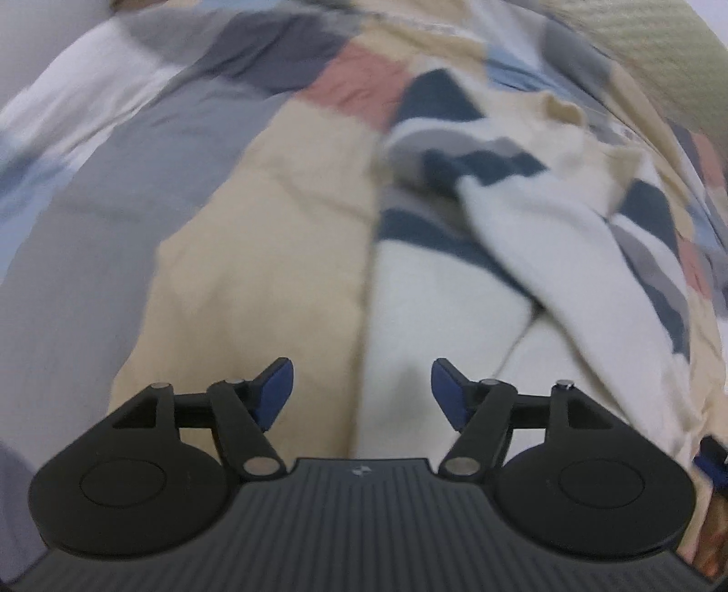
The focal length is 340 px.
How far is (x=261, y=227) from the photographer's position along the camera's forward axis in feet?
0.84

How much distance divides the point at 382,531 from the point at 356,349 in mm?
186

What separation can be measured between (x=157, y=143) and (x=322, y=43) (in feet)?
0.86

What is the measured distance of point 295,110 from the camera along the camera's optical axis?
0.33m

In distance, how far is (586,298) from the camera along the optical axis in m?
0.24

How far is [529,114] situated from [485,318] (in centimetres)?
35.6

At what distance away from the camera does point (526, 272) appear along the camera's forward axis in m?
0.24

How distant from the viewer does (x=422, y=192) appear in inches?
10.94

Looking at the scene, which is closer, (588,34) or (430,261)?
(430,261)

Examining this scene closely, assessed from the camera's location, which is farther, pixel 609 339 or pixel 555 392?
pixel 609 339

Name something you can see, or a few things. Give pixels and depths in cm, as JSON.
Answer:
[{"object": "fleece sweater", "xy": [460, 292], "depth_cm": 22.9}]

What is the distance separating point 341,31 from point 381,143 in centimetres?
26.9

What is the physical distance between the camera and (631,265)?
0.947 feet

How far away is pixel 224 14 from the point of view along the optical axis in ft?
1.01

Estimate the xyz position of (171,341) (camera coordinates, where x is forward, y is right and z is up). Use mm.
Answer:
(189, -121, -35)

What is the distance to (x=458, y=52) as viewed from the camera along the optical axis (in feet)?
1.54

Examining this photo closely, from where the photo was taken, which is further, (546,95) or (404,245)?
(546,95)

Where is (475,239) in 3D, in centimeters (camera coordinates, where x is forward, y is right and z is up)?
(24.9, 8.5, 3.5)
